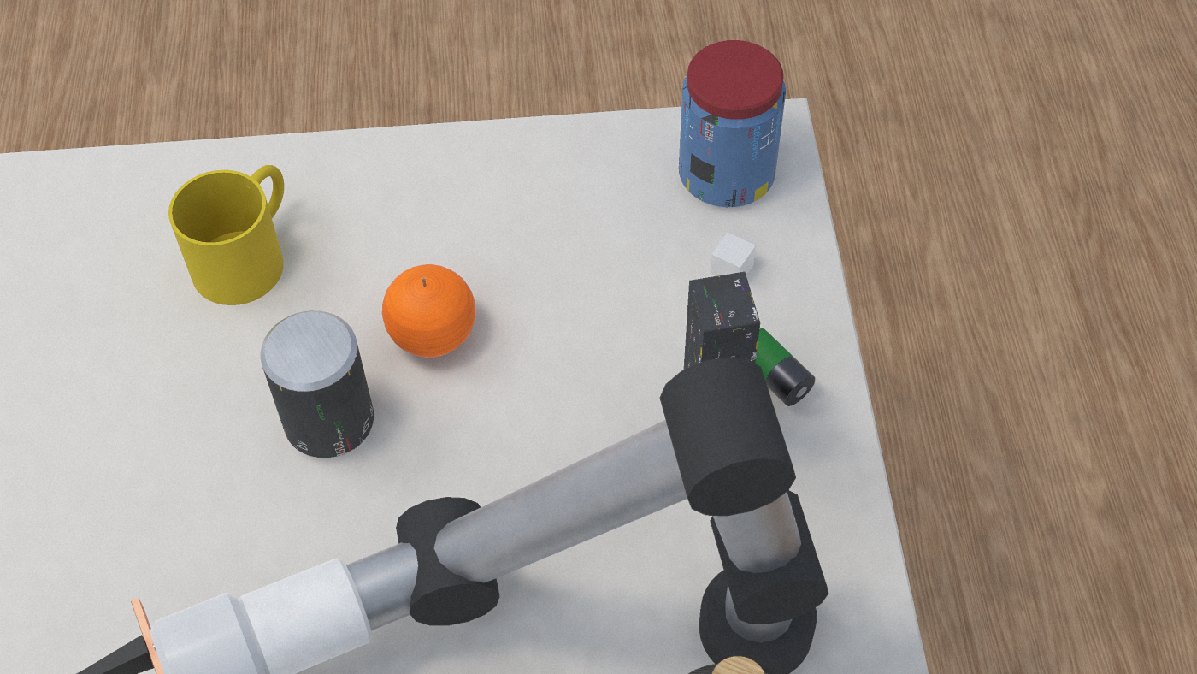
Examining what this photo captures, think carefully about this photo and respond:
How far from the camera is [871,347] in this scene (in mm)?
2245

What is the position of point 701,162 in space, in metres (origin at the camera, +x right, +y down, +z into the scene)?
(0.090, -0.152, 1.380)

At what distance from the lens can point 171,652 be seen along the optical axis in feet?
3.501

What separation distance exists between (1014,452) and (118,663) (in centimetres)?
138.9

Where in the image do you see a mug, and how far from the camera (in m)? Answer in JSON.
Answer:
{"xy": [226, 218], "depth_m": 1.393}

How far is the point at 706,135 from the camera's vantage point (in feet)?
4.425

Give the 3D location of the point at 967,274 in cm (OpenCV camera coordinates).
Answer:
(53.9, -9.1, 231.5)

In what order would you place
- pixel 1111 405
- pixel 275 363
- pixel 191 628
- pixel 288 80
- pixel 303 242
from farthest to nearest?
pixel 288 80
pixel 1111 405
pixel 303 242
pixel 275 363
pixel 191 628

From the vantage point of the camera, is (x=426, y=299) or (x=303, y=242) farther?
(x=303, y=242)

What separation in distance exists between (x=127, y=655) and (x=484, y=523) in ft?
0.858

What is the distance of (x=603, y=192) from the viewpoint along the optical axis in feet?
4.712

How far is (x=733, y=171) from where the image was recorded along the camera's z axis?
4.517 ft

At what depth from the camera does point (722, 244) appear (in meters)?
1.367

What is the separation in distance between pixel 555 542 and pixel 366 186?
51.7 centimetres

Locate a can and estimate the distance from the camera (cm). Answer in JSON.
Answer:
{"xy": [318, 383], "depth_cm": 119.4}

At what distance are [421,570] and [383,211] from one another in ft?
1.371

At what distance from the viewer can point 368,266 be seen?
1.392 metres

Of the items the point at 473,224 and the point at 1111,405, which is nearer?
the point at 473,224

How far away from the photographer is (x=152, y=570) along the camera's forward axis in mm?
1229
